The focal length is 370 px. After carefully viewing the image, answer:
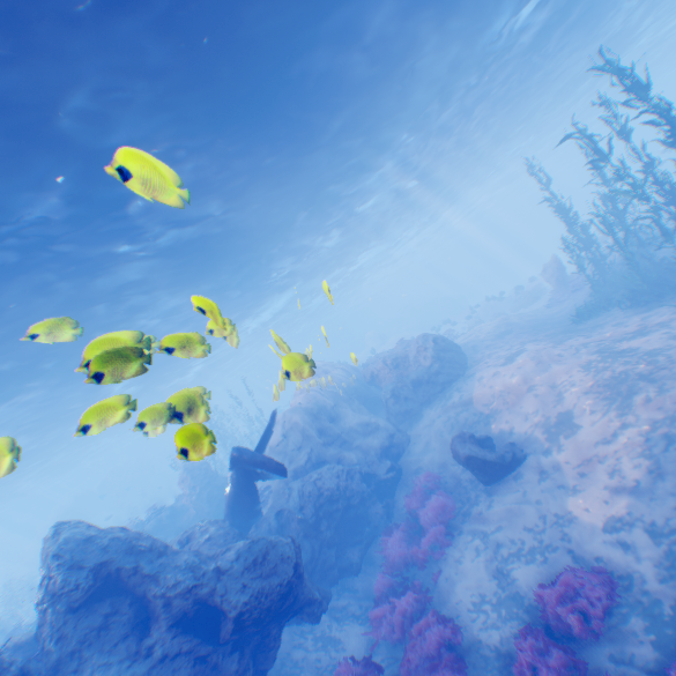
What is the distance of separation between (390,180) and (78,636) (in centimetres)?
2517

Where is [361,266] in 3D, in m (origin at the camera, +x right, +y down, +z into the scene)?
(2.77, -8.43, 44.14)

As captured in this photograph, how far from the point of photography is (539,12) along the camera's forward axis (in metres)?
16.6

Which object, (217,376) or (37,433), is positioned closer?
(37,433)

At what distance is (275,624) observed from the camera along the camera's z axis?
8884 millimetres

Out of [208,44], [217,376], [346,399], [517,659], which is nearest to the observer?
[517,659]

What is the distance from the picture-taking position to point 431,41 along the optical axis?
14.0 m

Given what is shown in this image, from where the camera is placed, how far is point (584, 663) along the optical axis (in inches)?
258

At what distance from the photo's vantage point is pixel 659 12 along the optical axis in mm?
25720

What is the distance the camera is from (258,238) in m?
20.4

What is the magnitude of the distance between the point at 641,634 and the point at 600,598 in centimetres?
79

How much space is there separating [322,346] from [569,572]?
6376 centimetres

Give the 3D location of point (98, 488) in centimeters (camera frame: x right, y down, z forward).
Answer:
(-3510, 2211, 5345)

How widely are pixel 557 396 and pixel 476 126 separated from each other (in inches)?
808

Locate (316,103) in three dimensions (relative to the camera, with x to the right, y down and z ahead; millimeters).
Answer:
(-762, -8198, 13236)

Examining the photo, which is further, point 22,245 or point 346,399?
point 346,399

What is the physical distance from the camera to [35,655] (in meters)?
8.74

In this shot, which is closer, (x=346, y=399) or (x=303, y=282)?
(x=346, y=399)

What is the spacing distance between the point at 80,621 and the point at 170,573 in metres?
2.12

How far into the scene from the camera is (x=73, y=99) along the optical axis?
8.32 metres

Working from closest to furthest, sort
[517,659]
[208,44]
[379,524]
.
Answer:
[517,659] < [208,44] < [379,524]

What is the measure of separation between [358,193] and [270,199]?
764cm

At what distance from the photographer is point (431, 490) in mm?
13649
